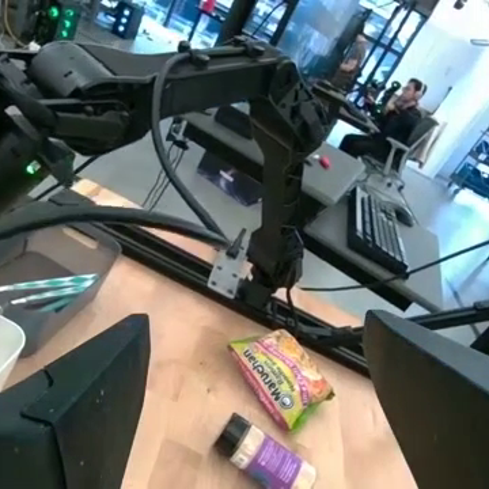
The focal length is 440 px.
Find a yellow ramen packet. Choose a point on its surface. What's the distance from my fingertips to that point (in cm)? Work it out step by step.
Where the fingertips would meet: pixel (253, 326), depth: about 11.0 cm
Yellow ramen packet: pixel (288, 385), depth: about 59.0 cm
Forward = object depth - fingertip depth = 59.0 - 11.0 = 48.0 cm
Right of the fingertips: about 9.2 cm
Down from the fingertips: about 16.3 cm
Distance = sqrt(forward^2 + right^2 + down^2) = sqrt(48.0^2 + 9.2^2 + 16.3^2) = 51.5 cm
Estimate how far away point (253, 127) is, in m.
0.492
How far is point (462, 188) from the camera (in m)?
5.091
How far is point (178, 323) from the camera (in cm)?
65.0
